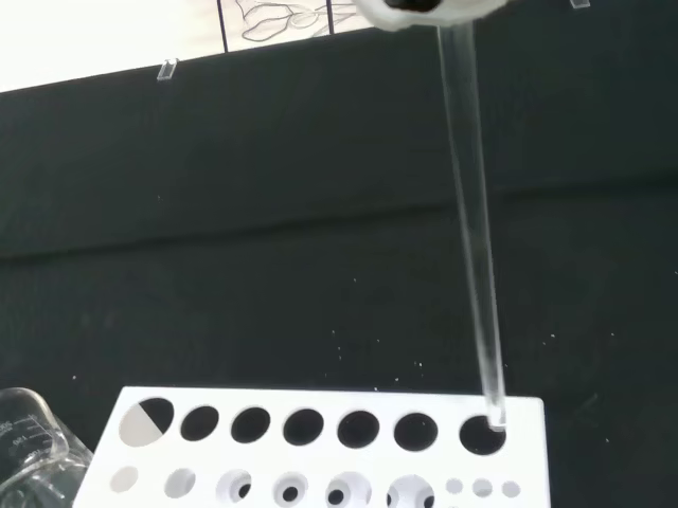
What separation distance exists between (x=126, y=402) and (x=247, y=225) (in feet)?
0.82

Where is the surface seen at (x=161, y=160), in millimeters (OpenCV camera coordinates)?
(-191, -100, 686)

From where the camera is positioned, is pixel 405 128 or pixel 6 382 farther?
pixel 405 128

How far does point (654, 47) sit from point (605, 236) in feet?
0.91

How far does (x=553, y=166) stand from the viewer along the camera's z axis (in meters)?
0.56

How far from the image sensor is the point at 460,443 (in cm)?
30.8

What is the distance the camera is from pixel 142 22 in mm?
2553

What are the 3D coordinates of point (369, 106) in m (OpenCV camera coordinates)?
(0.029, -0.157, 0.682)

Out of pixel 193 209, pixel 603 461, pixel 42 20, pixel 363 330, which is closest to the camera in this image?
pixel 603 461

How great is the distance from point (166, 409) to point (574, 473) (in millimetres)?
240

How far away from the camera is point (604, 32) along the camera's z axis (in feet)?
2.28

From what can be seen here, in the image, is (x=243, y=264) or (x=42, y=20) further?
(x=42, y=20)

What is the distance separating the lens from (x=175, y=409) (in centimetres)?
35.3

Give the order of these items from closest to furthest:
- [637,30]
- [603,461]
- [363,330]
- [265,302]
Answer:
[603,461]
[363,330]
[265,302]
[637,30]

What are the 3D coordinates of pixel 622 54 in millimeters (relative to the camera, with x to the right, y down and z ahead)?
(283, -203, 660)

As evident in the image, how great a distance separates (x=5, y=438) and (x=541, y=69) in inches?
22.70

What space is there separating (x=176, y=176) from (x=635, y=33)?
0.50 m

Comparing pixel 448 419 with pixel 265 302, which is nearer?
pixel 448 419

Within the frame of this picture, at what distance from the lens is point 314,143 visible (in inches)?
25.76

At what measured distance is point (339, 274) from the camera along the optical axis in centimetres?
52.3

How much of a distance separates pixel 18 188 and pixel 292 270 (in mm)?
356

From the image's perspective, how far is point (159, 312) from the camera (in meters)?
0.53

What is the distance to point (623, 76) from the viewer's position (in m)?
0.63
